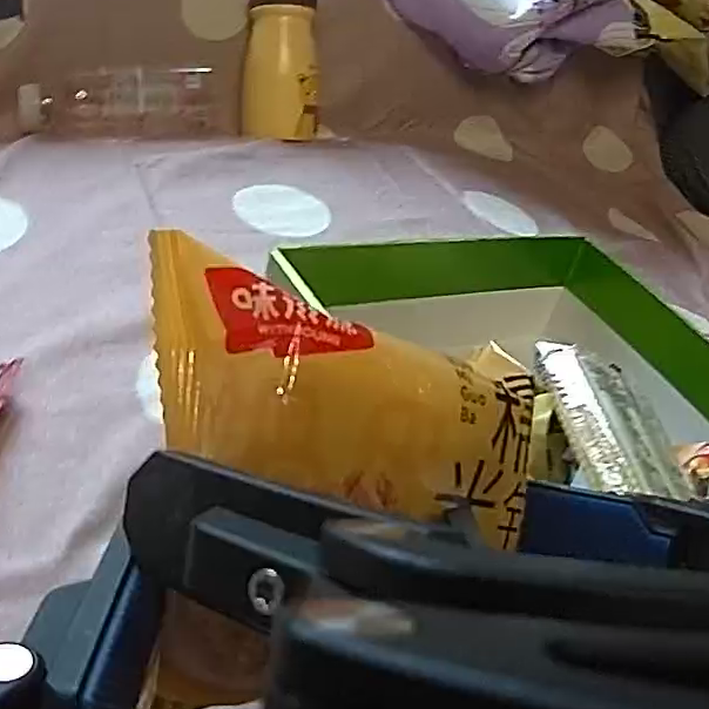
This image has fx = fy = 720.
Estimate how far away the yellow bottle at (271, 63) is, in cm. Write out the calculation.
Real size ≈ 6.3 cm
Endpoints: (244, 63), (317, 63)
Apparent size = 317 − 244 = 73 px
Distance from the camera = focal length × real size / apparent size = 720 × 6.3 / 73 = 62.1 cm
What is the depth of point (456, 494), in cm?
11.8
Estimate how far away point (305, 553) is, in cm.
7.4
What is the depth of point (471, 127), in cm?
71.8
